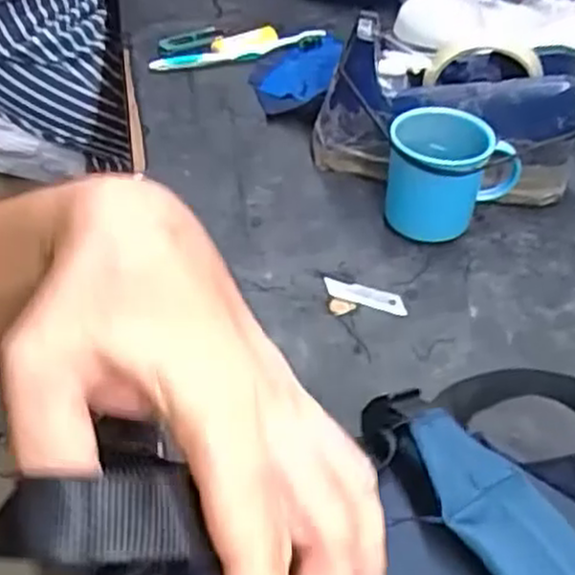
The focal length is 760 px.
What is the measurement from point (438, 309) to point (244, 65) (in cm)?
33.4

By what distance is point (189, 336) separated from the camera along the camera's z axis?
0.246m

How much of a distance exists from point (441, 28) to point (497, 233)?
17.5 centimetres

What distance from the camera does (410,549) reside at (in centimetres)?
36.2

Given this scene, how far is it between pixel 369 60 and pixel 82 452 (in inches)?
17.37

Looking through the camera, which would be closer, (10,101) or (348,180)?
(348,180)

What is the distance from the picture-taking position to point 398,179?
57.1cm

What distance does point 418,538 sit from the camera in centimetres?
36.3

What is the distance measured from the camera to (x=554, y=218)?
64.1cm

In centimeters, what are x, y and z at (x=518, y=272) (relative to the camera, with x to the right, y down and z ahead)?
(17.7, -1.2, 59.3)

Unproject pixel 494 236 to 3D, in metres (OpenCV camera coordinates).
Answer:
(0.165, -0.041, 0.617)

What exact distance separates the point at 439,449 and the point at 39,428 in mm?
211

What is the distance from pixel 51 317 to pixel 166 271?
1.61 inches

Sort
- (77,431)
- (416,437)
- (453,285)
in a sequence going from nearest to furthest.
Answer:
(77,431) < (416,437) < (453,285)

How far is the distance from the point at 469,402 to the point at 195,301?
0.250m

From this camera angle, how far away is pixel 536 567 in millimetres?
350

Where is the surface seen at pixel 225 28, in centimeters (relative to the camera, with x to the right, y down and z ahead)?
(-6.7, -27.6, 81.1)

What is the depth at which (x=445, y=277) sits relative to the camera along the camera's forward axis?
23.01 inches

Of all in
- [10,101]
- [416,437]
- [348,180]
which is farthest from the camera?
[10,101]

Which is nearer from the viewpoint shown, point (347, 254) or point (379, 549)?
point (379, 549)

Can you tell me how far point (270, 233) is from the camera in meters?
0.597

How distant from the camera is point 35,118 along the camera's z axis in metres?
0.939

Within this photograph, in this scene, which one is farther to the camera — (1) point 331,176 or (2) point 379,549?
(1) point 331,176
